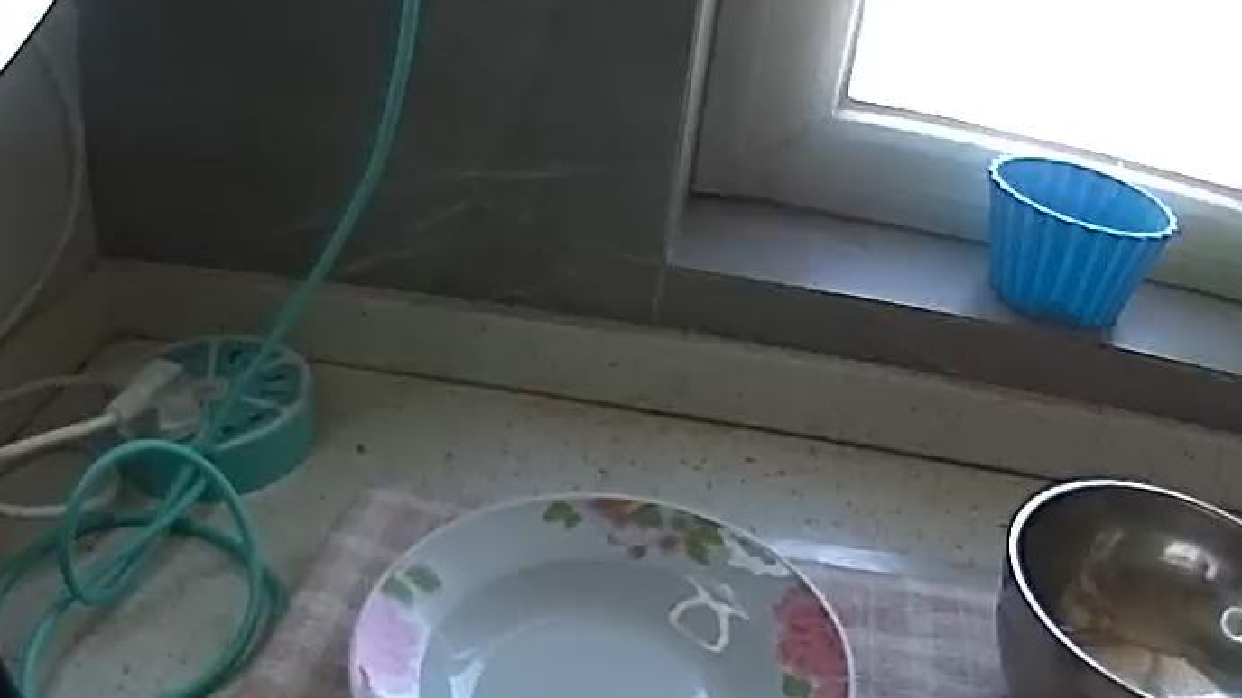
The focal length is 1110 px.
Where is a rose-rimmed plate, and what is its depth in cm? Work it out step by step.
Position in the image: (602, 680)
Edge pixels: (351, 680), (849, 680)
Apparent span = 849 - 351 = 498 px
True span: about 17.6 cm
Distance from the camera = focal length * true span / apparent span = 1110 * 17.6 / 498 = 39.2 cm
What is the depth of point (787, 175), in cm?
67.1
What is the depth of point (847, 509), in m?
0.588
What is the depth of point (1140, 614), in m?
0.442
